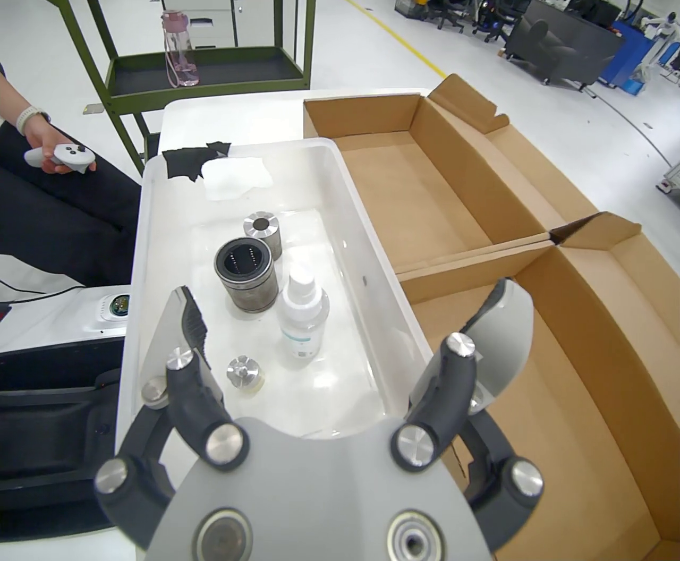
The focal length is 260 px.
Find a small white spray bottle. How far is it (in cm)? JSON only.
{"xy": [302, 312], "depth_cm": 16.7}
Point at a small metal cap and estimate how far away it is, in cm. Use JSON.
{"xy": [245, 371], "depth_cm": 20.4}
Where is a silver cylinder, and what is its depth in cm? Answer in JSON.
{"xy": [262, 228], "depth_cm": 27.2}
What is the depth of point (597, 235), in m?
0.287
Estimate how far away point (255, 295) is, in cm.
24.0
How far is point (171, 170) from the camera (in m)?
0.260
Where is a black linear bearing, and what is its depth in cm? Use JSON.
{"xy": [248, 276], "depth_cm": 21.9}
